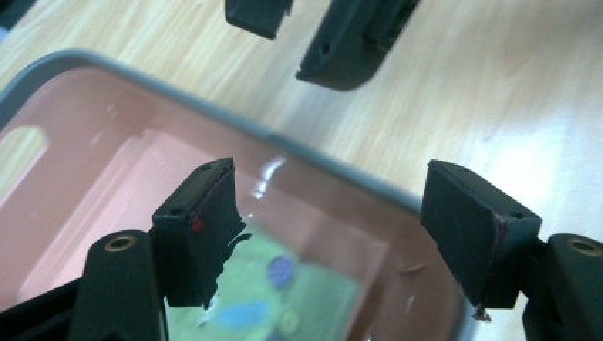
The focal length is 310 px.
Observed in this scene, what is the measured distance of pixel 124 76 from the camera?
0.177m

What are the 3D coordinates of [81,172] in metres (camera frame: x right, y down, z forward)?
(-0.169, 0.001, 0.236)

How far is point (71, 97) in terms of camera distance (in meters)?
0.204

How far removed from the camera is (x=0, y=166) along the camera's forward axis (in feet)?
0.672

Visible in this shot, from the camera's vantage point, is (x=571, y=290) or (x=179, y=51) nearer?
(x=571, y=290)

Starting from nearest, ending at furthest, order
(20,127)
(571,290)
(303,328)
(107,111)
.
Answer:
(571,290)
(303,328)
(20,127)
(107,111)

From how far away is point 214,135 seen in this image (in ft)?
0.637

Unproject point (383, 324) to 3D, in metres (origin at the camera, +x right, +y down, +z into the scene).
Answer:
(0.049, 0.092, 0.184)

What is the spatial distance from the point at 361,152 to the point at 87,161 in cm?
21.0

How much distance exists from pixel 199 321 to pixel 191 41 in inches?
9.59

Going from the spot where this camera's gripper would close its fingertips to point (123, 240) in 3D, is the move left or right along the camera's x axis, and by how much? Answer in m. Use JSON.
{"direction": "left", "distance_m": 0.050}

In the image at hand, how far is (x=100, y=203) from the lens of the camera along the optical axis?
0.244 metres

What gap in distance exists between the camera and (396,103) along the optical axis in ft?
0.787

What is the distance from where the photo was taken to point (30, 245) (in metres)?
0.223

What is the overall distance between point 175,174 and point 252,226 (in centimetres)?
9.3

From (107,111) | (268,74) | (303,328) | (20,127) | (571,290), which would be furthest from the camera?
(268,74)

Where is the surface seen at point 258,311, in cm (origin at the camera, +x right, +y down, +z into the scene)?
(-2.3, 7.4, 16.1)

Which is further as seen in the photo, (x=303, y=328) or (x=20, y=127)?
(x=20, y=127)

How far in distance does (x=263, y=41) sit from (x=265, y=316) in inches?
8.87

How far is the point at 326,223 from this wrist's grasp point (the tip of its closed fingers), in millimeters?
103

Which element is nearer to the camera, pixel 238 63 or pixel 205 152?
pixel 205 152

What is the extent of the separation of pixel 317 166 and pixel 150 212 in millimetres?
161

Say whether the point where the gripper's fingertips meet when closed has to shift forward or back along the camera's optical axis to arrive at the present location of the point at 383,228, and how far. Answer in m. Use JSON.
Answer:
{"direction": "forward", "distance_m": 0.064}

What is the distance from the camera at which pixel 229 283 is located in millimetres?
167

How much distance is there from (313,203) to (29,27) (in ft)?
1.198

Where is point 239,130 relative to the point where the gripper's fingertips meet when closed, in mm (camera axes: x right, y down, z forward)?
(-41, -28, 41)

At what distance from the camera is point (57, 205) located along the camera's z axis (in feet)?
0.752
